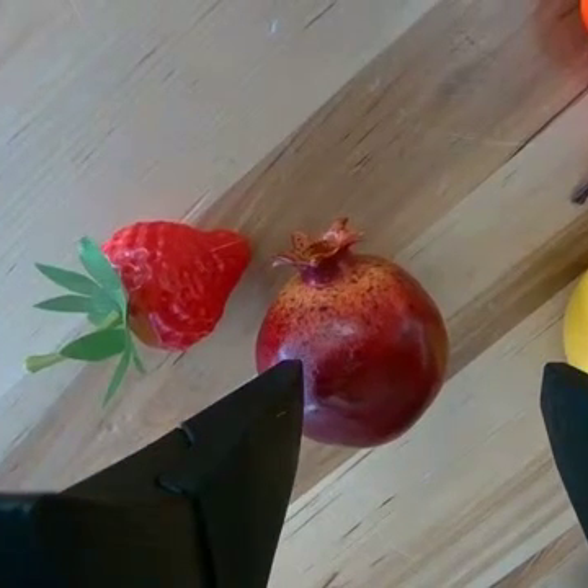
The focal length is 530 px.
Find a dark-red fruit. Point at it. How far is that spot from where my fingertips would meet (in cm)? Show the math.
Where the fingertips would meet: pixel (421, 390), depth ~ 11.0 cm
Dark-red fruit: pixel (348, 353), depth ~ 11.4 cm
Ahead = object depth - fingertip depth = 11.4 - 11.0 = 0.4 cm
Right of the fingertips ~ -1.5 cm
Down from the fingertips ~ -0.7 cm
Distance = sqrt(ahead**2 + right**2 + down**2) = sqrt(0.4**2 + (-1.5)**2 + (-0.7)**2) = 1.7 cm
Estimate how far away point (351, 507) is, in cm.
18.3
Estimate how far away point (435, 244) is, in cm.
15.2
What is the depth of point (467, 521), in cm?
19.5
